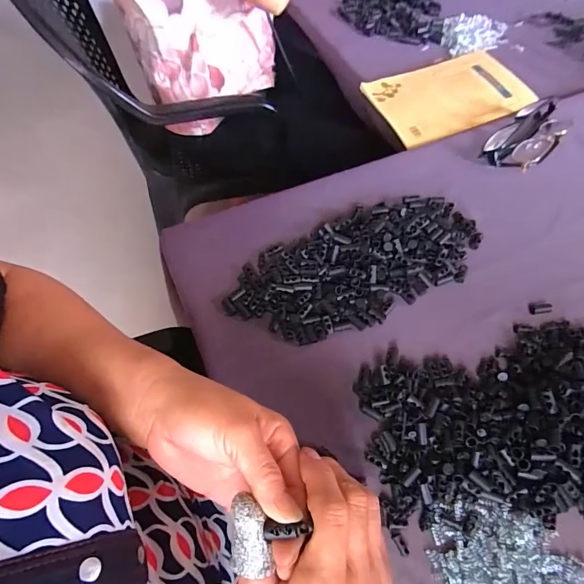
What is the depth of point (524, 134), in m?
0.462
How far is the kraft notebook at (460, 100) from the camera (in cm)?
53.9
